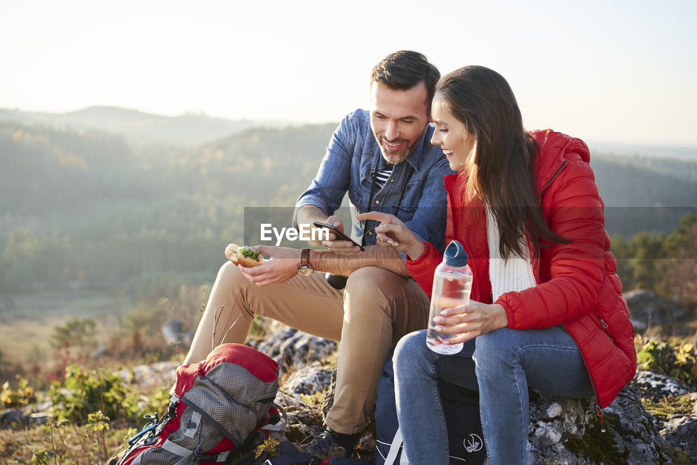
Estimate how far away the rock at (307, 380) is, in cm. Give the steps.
Edges: (286, 381), (330, 382)
Actual size ≈ 31.3 cm
Size in the image = √((330 − 286)² + (382 − 381)²) = 44 px
Focal length ≈ 520 px
Distance from the camera = focal length × actual size / size in the image = 520 × 31.3 / 44 = 369.9 cm
